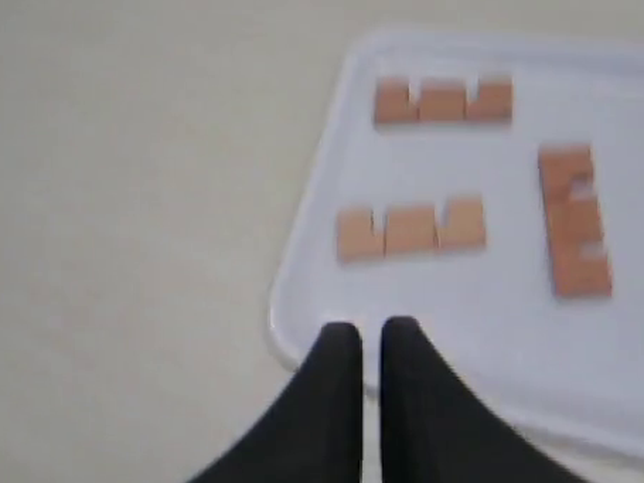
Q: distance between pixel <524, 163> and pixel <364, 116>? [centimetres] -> Approximately 9.2cm.
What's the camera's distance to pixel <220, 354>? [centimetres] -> Approximately 34.7cm.
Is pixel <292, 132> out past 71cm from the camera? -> No.
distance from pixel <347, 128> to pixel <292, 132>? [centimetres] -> Approximately 3.2cm.
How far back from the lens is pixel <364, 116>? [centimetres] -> Approximately 38.9cm.
